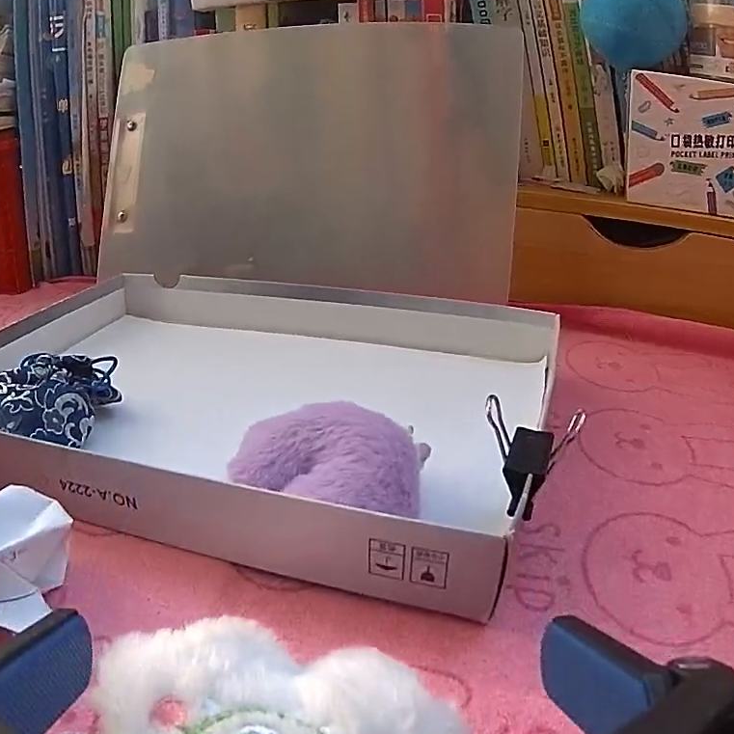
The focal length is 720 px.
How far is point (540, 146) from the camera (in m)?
0.503
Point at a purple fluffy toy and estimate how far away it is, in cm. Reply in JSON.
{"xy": [333, 451], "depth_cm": 25.8}
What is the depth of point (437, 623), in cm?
22.8
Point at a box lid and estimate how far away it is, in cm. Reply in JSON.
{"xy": [343, 155], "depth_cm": 47.0}
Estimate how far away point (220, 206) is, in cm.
50.4
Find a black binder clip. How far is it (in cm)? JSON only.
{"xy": [531, 451], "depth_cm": 25.3}
